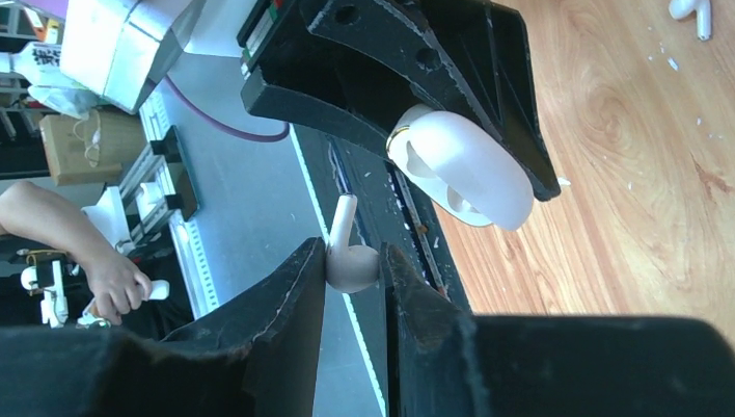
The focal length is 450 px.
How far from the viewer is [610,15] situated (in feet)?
0.945

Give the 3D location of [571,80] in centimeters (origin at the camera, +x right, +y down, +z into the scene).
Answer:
(14.5, -9.1, 31.2)

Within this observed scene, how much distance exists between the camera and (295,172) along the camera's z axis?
0.560m

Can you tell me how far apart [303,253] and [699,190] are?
26.3 cm

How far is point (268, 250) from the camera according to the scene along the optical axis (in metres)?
0.628

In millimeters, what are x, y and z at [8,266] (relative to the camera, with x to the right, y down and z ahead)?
(-651, 105, 806)

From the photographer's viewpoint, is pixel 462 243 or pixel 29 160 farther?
pixel 29 160

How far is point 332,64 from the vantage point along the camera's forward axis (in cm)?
17.8

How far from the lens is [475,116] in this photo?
0.535 feet

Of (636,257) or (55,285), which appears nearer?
(636,257)

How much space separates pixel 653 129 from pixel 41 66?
85.6 centimetres

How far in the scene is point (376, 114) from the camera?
0.600ft

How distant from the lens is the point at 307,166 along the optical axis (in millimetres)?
536

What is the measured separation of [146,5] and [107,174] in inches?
154.09

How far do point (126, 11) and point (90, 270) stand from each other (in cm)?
88.4

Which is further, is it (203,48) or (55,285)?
(55,285)

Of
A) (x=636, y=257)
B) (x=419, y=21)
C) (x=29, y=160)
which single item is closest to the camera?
(x=419, y=21)

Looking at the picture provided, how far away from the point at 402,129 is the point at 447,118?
0.019 metres

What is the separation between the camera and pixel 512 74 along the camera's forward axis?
0.190 metres

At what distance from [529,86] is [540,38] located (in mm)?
165

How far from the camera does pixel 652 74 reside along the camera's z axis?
27.7cm

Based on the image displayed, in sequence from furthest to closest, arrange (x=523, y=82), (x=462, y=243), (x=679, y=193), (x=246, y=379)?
(x=462, y=243)
(x=679, y=193)
(x=523, y=82)
(x=246, y=379)

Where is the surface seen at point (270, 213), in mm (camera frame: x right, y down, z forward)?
(-133, 7, 612)
